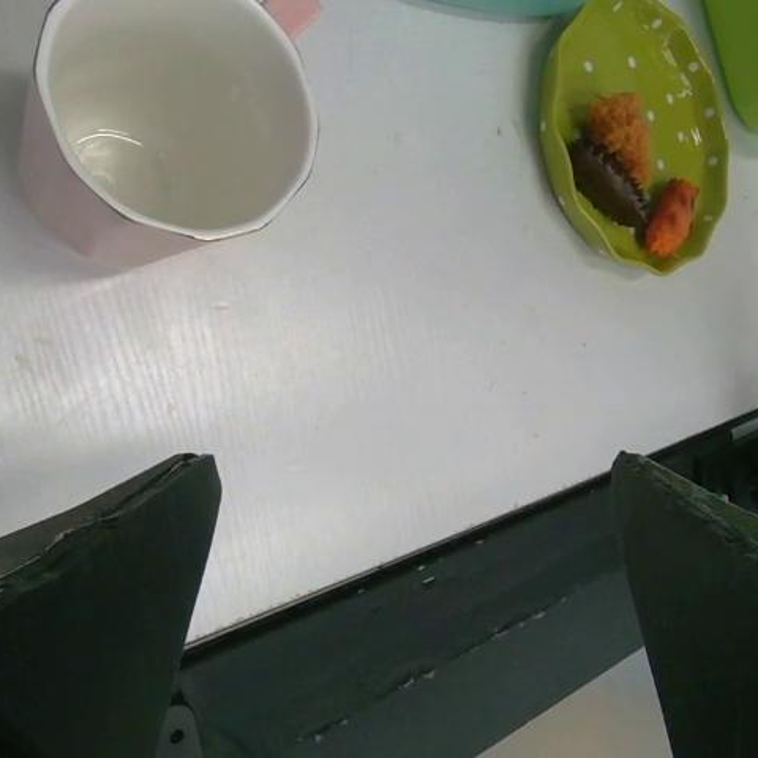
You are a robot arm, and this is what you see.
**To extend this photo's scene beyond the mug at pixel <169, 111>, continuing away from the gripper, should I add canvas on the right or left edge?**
left

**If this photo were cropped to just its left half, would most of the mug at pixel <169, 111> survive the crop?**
yes

